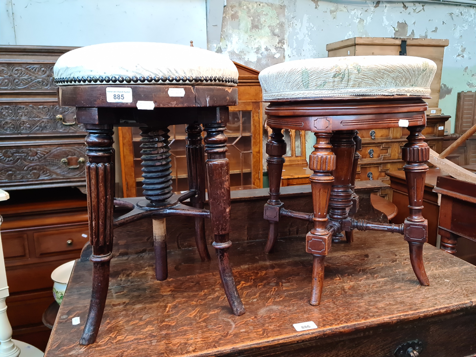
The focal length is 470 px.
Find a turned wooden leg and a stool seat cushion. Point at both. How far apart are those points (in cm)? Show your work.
Turned wooden leg: pixel (98, 219), depth ≈ 89.1 cm
Stool seat cushion: pixel (145, 65), depth ≈ 83.4 cm
Difference in the image plane ≈ 29.4 cm
Depth difference = 89.1 − 83.4 = 5.7 cm
Total distance = √(difference in the image plane² + depth difference²) = √(29.4² + 5.7²) = 29.9 cm
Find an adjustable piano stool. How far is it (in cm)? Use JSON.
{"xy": [152, 109], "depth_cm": 86.4}
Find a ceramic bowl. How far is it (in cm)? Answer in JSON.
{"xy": [61, 280], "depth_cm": 151.3}
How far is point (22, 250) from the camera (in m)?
1.76
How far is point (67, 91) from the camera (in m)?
0.87
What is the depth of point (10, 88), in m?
1.70
